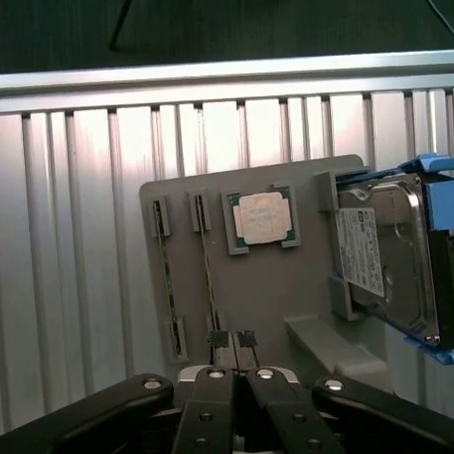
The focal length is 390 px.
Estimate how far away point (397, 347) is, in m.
0.372
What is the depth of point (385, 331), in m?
0.371
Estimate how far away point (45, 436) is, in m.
0.077
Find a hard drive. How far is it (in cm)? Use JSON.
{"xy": [399, 244], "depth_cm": 23.7}
